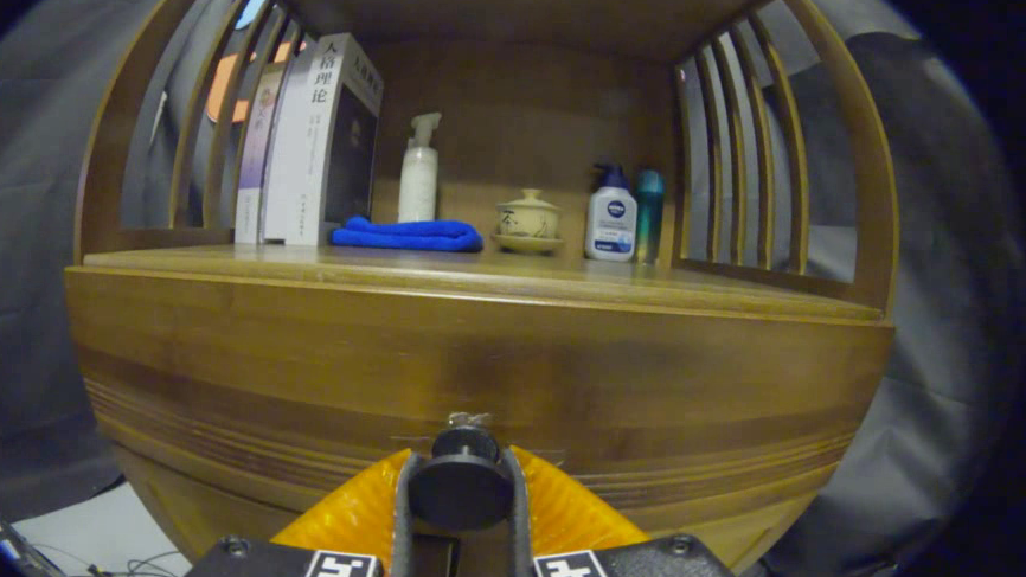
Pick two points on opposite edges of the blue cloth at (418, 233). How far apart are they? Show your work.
Physical span: about 13.8 cm
Edges: (336, 230), (481, 237)
Span in pixels = sqrt((481 - 336)^2 + (237 - 230)^2) = 145 px
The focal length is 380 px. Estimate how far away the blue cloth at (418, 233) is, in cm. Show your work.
Depth = focal length * physical span / span in pixels = 380 * 13.8 / 145 = 36.2 cm
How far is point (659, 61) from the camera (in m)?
0.40
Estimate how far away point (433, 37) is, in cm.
41.7
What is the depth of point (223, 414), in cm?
15.4
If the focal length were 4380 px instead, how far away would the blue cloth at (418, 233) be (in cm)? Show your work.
Depth = focal length * physical span / span in pixels = 4380 * 13.8 / 145 = 416.9 cm
